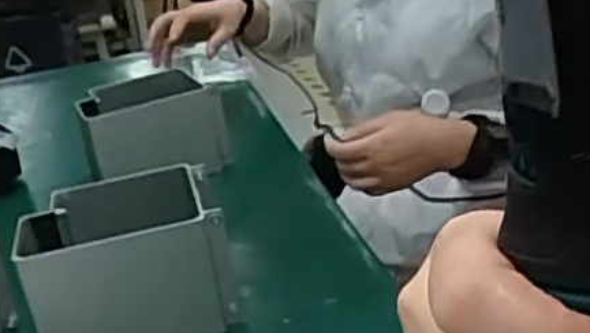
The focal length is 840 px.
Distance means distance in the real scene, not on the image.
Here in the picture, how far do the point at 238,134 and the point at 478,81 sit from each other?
29.8 centimetres

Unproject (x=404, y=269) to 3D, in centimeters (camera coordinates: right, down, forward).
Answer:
(12.9, 12.1, 98.6)

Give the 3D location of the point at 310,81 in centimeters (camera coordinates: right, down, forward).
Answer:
(2.6, -14.1, 139.8)

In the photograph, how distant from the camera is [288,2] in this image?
1.246 meters

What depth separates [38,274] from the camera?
2.023ft

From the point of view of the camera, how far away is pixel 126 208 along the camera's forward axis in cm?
72.5

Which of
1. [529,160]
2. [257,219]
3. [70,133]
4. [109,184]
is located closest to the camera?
[529,160]

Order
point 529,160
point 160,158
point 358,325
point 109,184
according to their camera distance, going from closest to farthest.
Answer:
point 529,160 → point 358,325 → point 109,184 → point 160,158

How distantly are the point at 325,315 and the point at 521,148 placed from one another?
50.9 centimetres

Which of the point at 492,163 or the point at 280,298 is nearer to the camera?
the point at 280,298

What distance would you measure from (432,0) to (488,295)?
2.921 feet

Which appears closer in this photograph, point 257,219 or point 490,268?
point 490,268

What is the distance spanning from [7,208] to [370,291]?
0.537 m

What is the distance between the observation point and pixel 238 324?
670 mm

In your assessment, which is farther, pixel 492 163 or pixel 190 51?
pixel 190 51

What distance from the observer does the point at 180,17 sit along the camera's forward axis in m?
1.046

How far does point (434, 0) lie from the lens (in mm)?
1014

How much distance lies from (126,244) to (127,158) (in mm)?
372

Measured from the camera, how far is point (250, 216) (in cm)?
85.4

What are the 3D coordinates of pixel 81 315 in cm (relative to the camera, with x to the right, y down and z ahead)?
(-16.4, 11.5, 63.3)

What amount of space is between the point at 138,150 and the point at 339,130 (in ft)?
1.152

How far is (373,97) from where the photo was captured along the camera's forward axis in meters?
1.052

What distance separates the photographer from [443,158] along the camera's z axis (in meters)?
0.881
